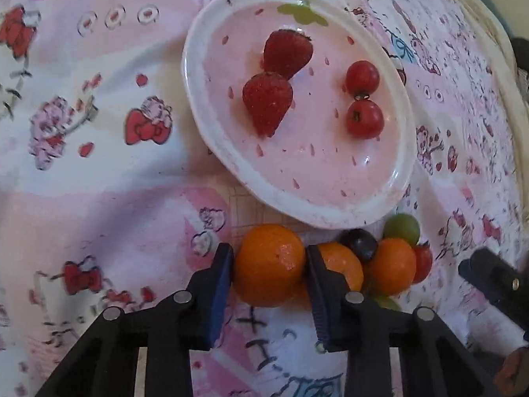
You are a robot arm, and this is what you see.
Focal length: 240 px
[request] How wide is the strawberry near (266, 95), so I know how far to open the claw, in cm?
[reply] Just about 2.9 cm.
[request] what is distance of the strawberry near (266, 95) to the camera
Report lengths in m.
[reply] It's about 0.134 m away.
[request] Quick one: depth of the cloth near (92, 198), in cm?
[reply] It's about 9.2 cm away.
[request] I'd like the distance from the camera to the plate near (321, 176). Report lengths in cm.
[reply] I'd say 16.6 cm.
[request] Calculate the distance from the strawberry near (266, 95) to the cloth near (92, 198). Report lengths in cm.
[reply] About 10.9 cm, straight-line.
